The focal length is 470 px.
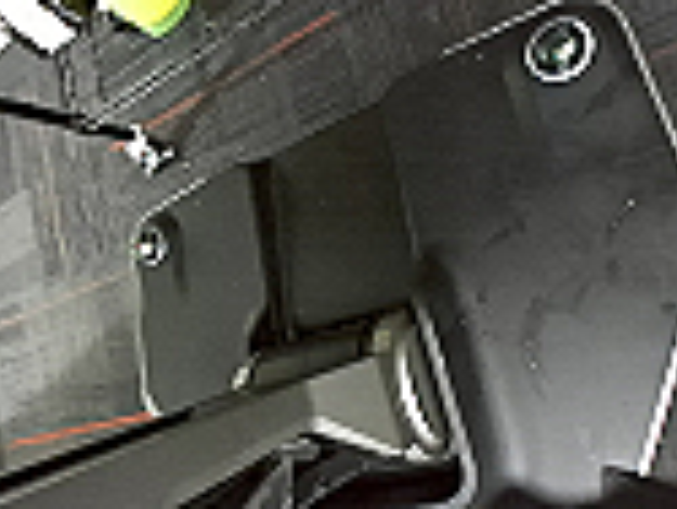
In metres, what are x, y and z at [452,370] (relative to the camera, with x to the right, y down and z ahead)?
(0.104, 0.106, 0.425)

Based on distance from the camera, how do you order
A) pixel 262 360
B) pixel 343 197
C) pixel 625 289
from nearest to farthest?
pixel 625 289 < pixel 262 360 < pixel 343 197

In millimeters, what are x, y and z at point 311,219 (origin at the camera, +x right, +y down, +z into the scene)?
(-32, -43, 580)

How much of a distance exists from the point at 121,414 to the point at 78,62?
0.85 meters

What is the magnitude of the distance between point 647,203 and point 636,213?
1.1cm

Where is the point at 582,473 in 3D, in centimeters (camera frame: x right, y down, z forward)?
(19.6, 17.6, 36.7)

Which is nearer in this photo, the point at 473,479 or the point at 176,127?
the point at 473,479

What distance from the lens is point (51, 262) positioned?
49.15 inches

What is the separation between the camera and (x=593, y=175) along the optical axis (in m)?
0.39

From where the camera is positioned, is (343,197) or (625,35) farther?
(343,197)

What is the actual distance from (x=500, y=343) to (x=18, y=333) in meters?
1.37

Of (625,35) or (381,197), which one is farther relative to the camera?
(381,197)

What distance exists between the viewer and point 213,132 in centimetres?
97.3

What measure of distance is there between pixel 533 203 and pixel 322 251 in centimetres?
24.7

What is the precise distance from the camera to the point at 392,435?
0.36 metres

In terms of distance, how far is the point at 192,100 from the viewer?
99.9cm

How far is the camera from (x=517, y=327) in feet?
1.33

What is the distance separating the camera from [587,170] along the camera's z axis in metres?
0.39

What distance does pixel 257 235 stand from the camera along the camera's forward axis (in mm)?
574

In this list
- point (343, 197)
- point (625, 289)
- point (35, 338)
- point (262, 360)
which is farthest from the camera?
point (35, 338)

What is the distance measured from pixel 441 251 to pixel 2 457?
1.52 metres

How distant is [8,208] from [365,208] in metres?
1.24

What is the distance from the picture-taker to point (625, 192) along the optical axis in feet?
1.22
